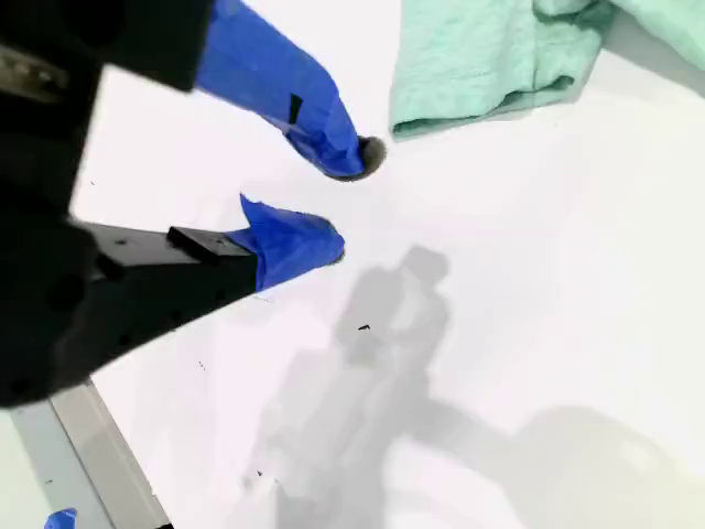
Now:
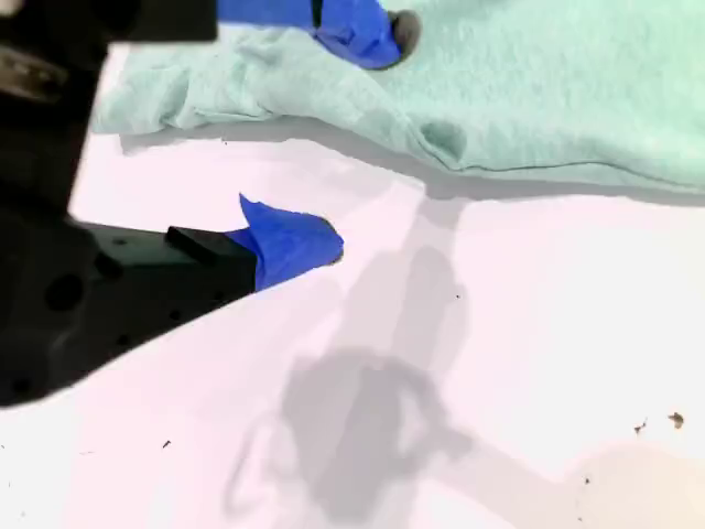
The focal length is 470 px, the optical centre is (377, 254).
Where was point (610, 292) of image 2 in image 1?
out of view
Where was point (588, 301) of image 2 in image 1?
out of view
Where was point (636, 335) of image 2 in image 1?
out of view
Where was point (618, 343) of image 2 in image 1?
out of view
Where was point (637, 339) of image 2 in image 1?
out of view
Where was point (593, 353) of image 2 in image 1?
out of view
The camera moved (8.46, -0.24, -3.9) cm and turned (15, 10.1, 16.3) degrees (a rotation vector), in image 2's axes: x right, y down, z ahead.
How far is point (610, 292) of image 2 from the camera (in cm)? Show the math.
Same point in image 1: out of view, so can't triangulate
Depth by eye: about 13.4 cm
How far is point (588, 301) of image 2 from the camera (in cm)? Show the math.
Same point in image 1: out of view, so can't triangulate
Depth by eye: about 13.6 cm
